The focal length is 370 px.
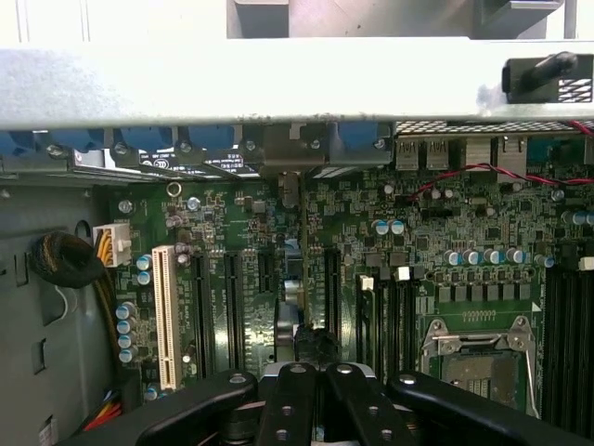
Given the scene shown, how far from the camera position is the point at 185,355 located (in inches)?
8.71

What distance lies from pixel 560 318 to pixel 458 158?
0.129 meters

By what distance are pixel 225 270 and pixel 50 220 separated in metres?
0.096

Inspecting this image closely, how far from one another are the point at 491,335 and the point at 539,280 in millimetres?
48

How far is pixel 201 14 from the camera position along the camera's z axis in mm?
234

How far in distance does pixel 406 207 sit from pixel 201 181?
0.127 meters

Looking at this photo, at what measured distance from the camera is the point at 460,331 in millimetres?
235

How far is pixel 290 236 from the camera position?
0.227 meters

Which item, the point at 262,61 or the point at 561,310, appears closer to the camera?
the point at 262,61

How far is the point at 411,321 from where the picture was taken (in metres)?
0.231

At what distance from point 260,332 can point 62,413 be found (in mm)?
111

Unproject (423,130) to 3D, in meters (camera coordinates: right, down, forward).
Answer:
(0.064, -0.048, 0.182)

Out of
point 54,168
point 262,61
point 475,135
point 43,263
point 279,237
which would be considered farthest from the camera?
point 279,237

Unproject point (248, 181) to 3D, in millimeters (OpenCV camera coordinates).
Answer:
(-29, -28, 224)

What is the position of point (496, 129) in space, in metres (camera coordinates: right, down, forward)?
(0.101, -0.049, 0.183)

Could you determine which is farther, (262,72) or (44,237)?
(44,237)

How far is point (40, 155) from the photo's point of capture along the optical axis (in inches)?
4.43

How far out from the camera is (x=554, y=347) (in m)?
0.236

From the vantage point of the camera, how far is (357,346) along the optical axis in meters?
0.232

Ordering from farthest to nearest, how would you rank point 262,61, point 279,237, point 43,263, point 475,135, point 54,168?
1. point 279,237
2. point 475,135
3. point 43,263
4. point 54,168
5. point 262,61

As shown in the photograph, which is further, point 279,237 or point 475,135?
point 279,237

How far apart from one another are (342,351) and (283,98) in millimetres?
192

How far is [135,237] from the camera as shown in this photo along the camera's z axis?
22.4 cm
